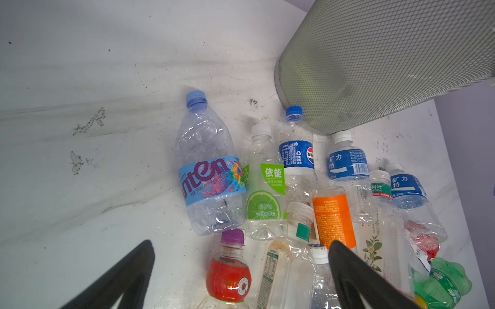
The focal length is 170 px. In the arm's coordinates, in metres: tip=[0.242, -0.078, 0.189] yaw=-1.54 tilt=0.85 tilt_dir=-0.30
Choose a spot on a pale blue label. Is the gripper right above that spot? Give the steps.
Pale blue label: pixel (348, 163)
Spot straight below the gripper: (204, 233)
Error right in the image ≈ 0.253 m
Error up in the image ≈ 0.101 m
Image right, in the arm's axes = (cos(yaw), sin(yaw)) = (cos(-1.54), sin(-1.54)) = (0.031, -1.000)
Image up, in the arm's axes = (-sin(yaw), cos(yaw)) = (1.000, 0.031)
Move = error right * image right + error up * image up = 0.253 * (0.031, -1.000) + 0.101 * (1.000, 0.031) = (0.109, -0.250) m
New position = tip + move = (0.242, -0.078) + (0.109, -0.250) = (0.351, -0.328) m
Distance to move = sqrt(0.109^2 + (-0.250)^2) = 0.273 m
Lined up (within 0.02 m)? 0.273 >= 0.02, so no
